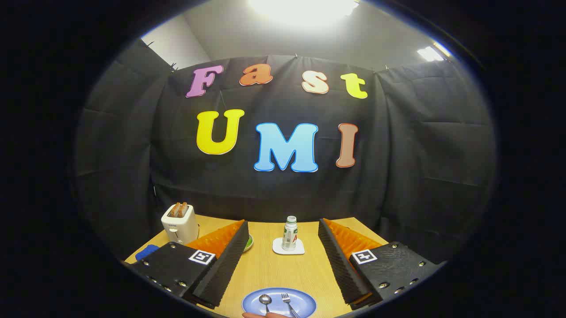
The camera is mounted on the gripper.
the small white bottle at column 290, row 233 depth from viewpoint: 518 millimetres
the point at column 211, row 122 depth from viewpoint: 734 millimetres
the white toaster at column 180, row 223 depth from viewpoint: 394 millimetres
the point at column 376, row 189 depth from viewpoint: 828 millimetres
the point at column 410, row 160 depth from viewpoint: 669 millimetres
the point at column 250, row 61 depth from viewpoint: 700 millimetres
